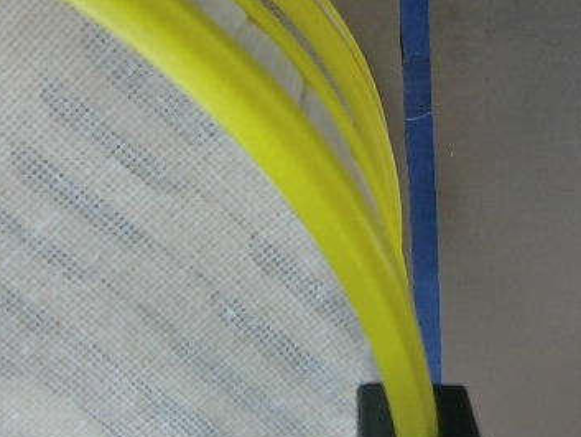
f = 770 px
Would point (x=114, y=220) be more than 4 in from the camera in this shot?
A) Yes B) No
A) Yes
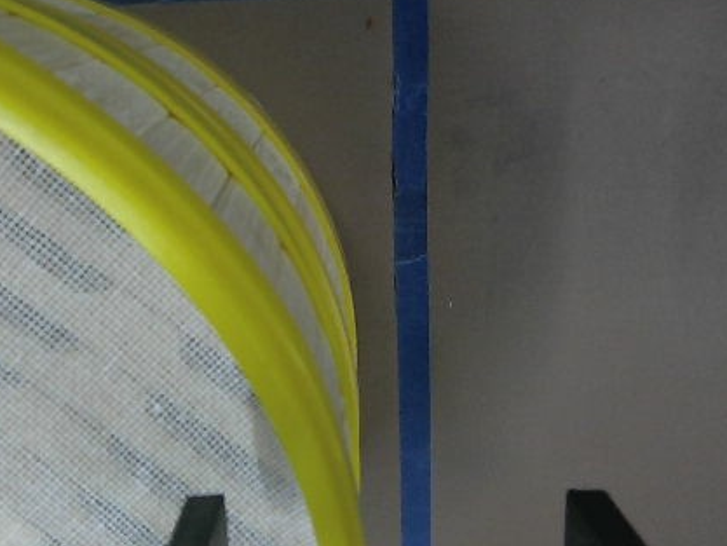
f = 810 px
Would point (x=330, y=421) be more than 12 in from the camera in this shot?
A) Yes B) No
B) No
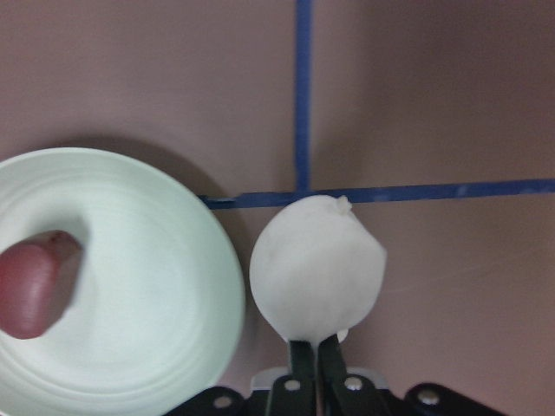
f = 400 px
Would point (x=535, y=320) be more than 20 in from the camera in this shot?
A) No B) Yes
A) No
